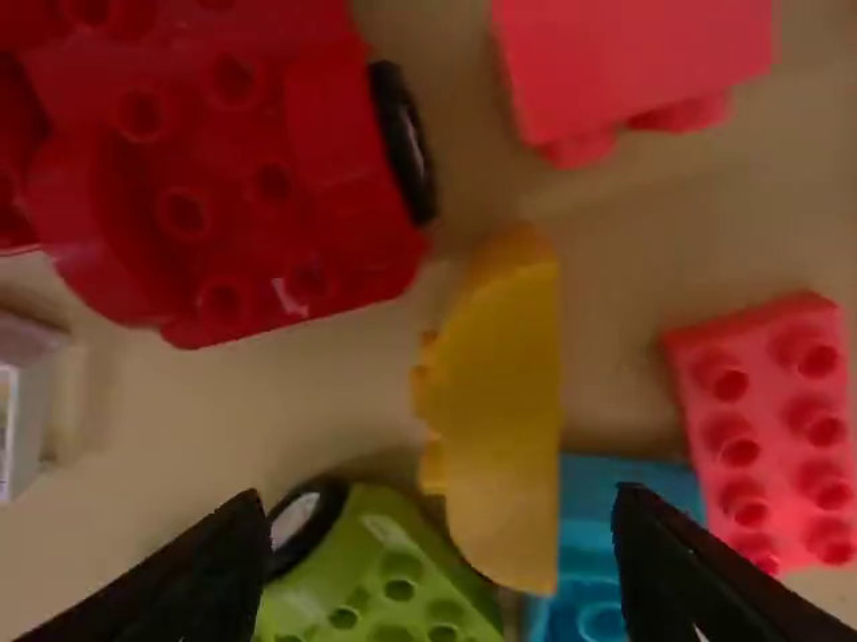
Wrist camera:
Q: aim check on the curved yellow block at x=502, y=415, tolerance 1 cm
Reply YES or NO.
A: NO
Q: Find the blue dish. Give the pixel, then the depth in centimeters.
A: not in the image
